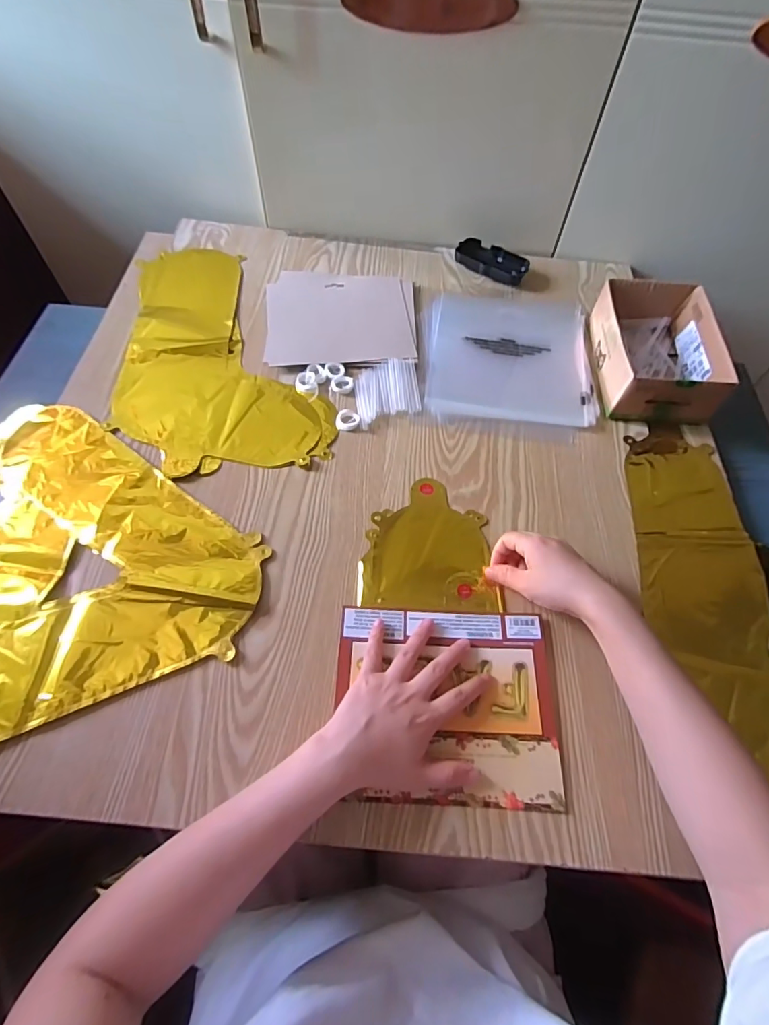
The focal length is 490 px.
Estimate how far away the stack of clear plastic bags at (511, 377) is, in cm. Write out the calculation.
Edge pixels: (425, 363), (589, 364)
True span ≈ 21.6 cm
Span in pixels = √((589 - 425)² + (364 - 363)²) = 164 px
Distance = focal length × true span / span in pixels = 490 × 21.6 / 164 = 64.5 cm
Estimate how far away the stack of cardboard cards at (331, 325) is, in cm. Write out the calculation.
Edge pixels: (266, 319), (413, 319)
True span ≈ 20.1 cm
Span in pixels = 413 - 266 = 147 px
Distance = focal length × true span / span in pixels = 490 × 20.1 / 147 = 67.0 cm
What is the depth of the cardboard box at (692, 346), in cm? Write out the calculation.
Edge pixels: (591, 357), (731, 357)
True span ≈ 18.1 cm
Span in pixels = 731 - 591 = 140 px
Distance = focal length × true span / span in pixels = 490 × 18.1 / 140 = 63.4 cm
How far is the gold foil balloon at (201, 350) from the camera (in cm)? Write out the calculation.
Edge pixels: (205, 249), (205, 475)
True span ≈ 29.0 cm
Span in pixels = 475 - 249 = 226 px
Distance = focal length × true span / span in pixels = 490 × 29.0 / 226 = 62.9 cm
